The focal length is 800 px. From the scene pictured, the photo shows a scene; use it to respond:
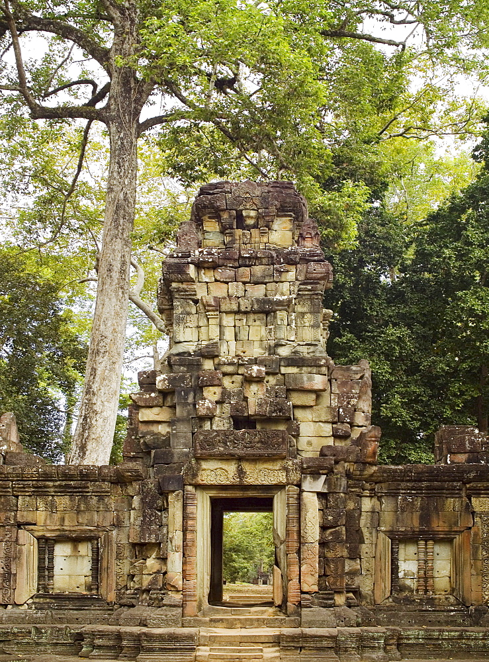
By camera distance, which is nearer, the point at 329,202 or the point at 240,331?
the point at 240,331

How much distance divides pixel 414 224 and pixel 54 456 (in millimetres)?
11148

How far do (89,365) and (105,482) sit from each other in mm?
5790

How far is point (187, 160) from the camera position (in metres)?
19.1

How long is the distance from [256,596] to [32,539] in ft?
19.1

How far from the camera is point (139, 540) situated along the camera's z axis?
33.3 feet

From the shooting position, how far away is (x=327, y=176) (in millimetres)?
18953

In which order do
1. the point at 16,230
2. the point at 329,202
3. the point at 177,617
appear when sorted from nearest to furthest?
the point at 177,617 → the point at 329,202 → the point at 16,230

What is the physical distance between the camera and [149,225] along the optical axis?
79.7ft

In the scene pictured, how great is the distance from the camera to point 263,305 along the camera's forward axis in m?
10.9

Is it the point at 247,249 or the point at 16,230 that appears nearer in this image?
the point at 247,249

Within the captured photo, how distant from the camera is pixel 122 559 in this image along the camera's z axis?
35.2 ft

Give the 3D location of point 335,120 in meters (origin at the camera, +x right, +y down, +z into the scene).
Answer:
(2.45, -5.63, 21.39)

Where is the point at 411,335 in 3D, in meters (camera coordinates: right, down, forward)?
(3.94, 0.10, 18.77)

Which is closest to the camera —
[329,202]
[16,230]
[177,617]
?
[177,617]

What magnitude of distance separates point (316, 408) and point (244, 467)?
1296mm

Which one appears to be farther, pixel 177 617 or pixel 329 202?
pixel 329 202

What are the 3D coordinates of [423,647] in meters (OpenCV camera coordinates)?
(2.29, 4.05, 10.22)

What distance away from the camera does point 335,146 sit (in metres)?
19.9

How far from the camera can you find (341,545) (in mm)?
10133

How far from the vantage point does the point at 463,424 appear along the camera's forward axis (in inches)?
698

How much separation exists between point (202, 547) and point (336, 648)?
2.03 metres

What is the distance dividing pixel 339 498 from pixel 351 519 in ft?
1.35
